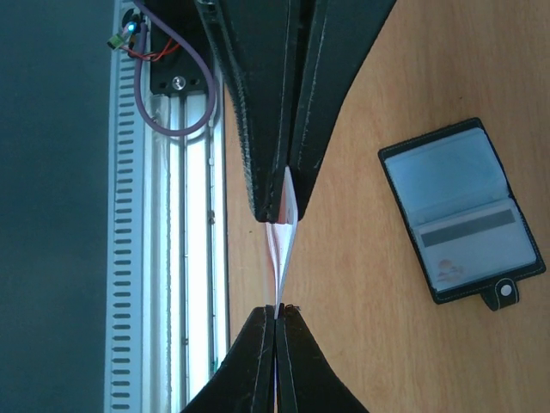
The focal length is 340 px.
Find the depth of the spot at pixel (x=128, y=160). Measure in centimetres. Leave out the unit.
37.0
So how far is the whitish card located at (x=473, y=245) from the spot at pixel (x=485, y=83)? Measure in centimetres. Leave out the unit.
16.4
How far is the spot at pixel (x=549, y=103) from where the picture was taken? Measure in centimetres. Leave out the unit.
32.4
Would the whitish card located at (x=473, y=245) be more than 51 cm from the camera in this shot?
Nope
